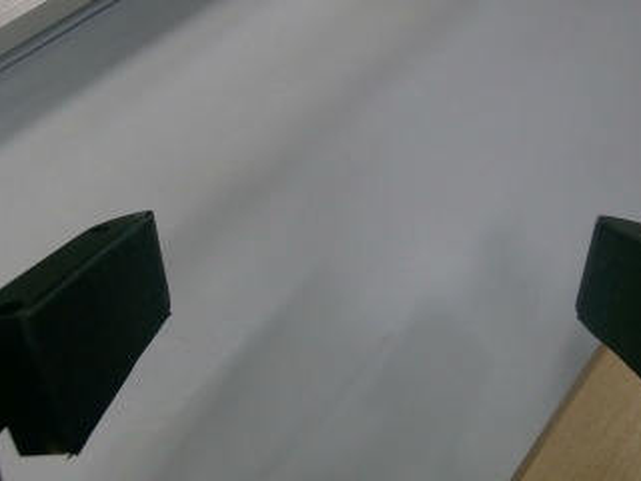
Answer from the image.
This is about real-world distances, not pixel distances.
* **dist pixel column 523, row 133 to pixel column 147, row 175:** 5.5 in.
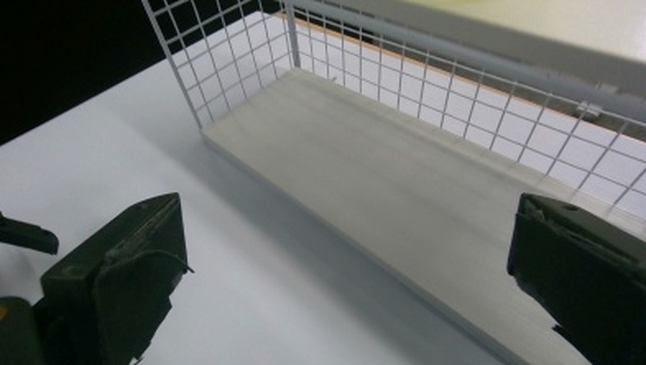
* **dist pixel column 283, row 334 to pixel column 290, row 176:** 5.4 in.
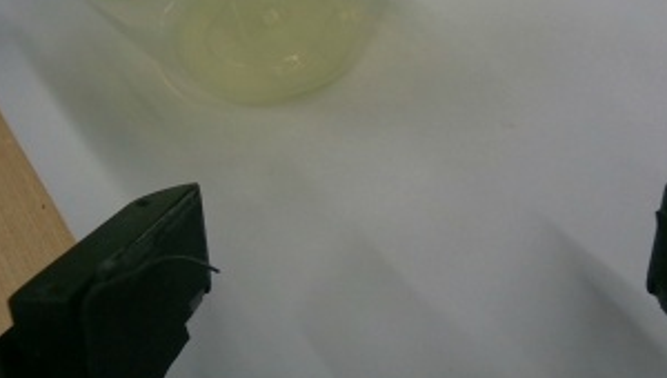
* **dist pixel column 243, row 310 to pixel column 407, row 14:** 4.1 in.
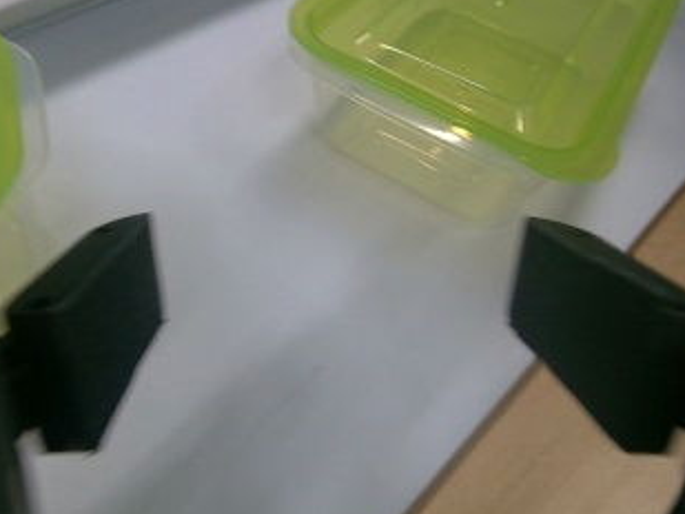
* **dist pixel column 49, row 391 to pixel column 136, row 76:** 7.0 in.
